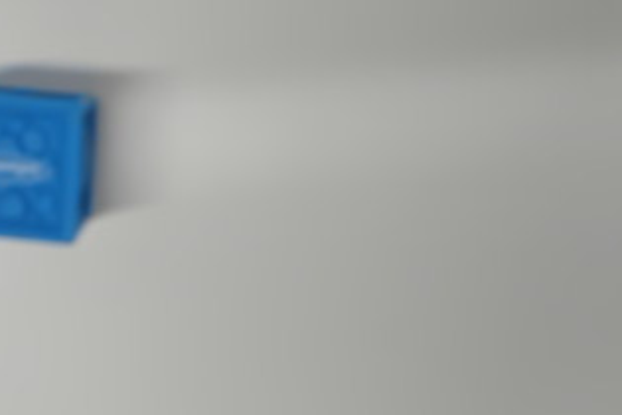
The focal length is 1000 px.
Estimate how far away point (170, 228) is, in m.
0.427
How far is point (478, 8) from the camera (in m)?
0.406
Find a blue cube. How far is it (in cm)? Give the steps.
Location: (14, 149)
Edges: (8, 233), (17, 89)
Size in the image = sqrt((17 - 8)^2 + (233 - 89)^2) = 144 px
Real size ≈ 5.4 cm
Depth = focal length * real size / size in the image = 1000 * 5.4 / 144 = 37.5 cm
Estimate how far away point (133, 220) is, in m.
0.427
